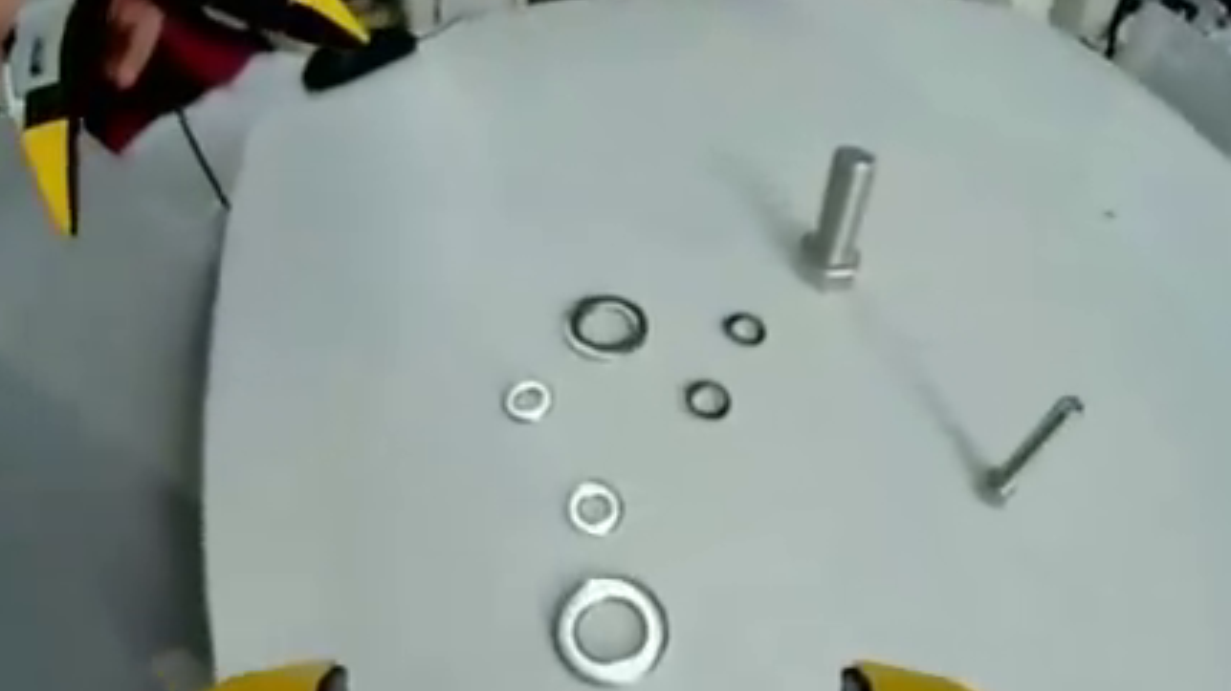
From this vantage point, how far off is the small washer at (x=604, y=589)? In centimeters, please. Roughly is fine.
19
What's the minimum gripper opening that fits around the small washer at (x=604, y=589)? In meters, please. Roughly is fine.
0.03
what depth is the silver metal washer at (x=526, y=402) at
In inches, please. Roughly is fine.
9
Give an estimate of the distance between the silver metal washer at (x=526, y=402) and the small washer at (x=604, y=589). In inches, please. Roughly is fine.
3
